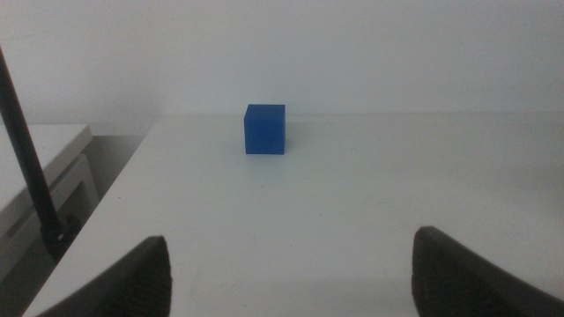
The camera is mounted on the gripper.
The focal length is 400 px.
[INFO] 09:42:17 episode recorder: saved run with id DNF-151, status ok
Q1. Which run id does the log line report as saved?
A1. The log line reports the run id DNF-151.

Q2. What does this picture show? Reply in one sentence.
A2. A small blue cube sits near the back of a pale, mostly empty tabletop against a plain light wall, with two blurry dark gripper fingers in the foreground and a dark pole on the left.

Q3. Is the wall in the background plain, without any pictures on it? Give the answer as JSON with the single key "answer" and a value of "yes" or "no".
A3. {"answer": "yes"}

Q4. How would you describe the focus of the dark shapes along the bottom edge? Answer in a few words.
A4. Blurry and out of focus

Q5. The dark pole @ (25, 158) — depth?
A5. 413 millimeters

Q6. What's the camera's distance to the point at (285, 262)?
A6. 356 millimeters

